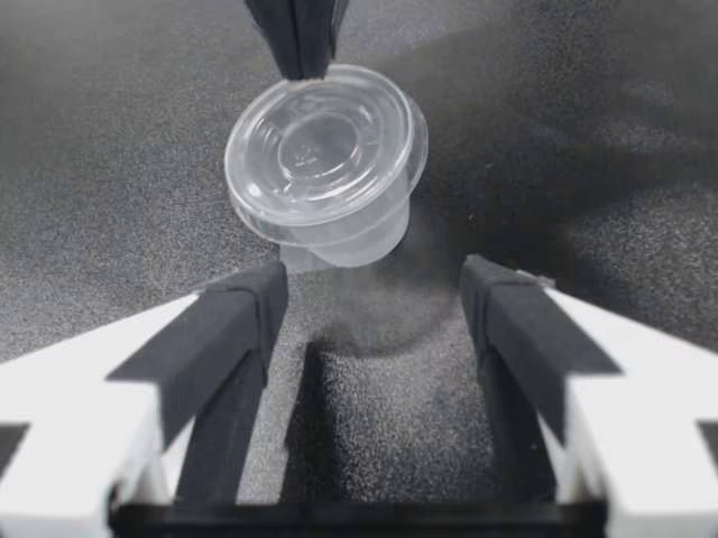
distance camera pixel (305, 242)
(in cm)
Approximately 14.0 centimeters.
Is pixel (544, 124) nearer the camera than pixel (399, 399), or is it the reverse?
Pixel (399, 399).
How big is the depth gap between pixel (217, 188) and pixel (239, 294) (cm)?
Approximately 9.9 centimeters.
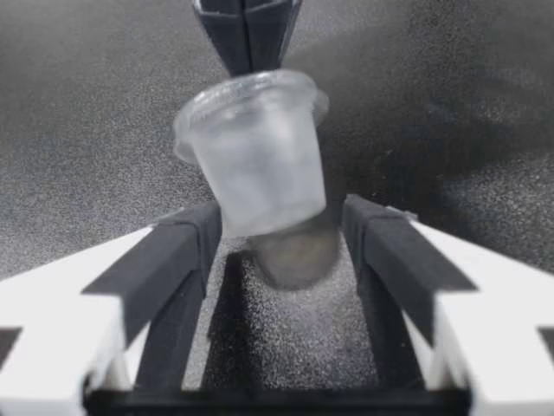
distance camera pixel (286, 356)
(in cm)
Approximately 14.9 centimeters.
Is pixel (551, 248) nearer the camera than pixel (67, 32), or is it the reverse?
Pixel (551, 248).
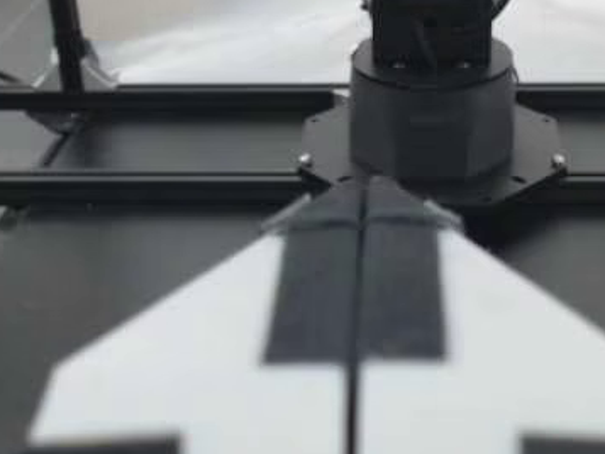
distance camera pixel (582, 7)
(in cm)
Approximately 103.2 centimeters.
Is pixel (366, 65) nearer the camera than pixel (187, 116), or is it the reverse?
Pixel (366, 65).
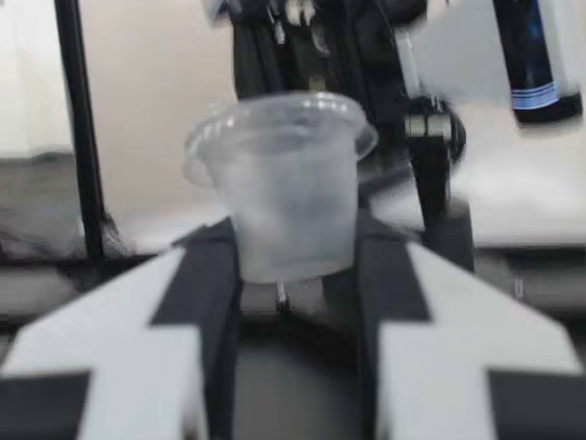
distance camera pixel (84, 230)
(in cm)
Approximately 73.9 centimeters.
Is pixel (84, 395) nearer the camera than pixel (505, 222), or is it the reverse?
Pixel (84, 395).
